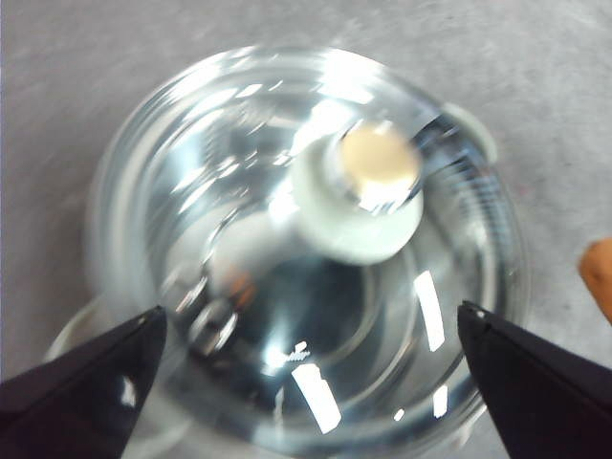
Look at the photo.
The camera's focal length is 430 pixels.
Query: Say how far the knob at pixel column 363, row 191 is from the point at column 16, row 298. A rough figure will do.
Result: 274 millimeters
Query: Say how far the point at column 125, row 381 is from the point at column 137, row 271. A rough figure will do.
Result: 113 millimeters
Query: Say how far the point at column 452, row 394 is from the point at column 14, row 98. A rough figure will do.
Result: 417 millimeters
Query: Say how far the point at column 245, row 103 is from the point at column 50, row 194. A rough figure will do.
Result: 193 millimeters
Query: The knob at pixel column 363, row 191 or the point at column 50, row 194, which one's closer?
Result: The knob at pixel column 363, row 191
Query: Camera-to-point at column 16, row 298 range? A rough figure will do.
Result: 312 millimeters
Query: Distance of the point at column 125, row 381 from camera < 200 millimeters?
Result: Yes
